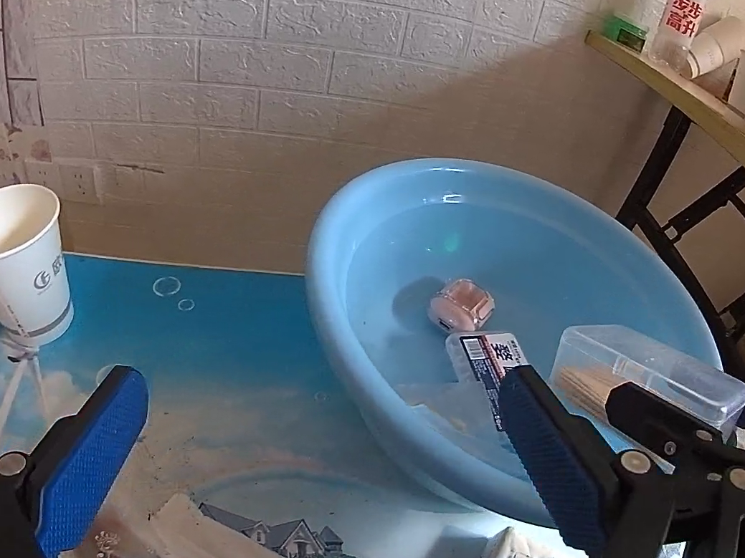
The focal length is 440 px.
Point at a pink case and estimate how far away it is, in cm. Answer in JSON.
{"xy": [462, 305], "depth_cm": 28.1}
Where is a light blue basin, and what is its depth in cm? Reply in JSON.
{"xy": [339, 261], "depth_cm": 20.8}
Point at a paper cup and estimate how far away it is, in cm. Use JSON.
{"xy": [13, 261], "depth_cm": 18.7}
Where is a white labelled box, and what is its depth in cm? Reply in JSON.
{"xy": [482, 361], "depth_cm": 24.7}
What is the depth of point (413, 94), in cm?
63.0
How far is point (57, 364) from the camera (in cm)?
22.7
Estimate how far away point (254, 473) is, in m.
0.20
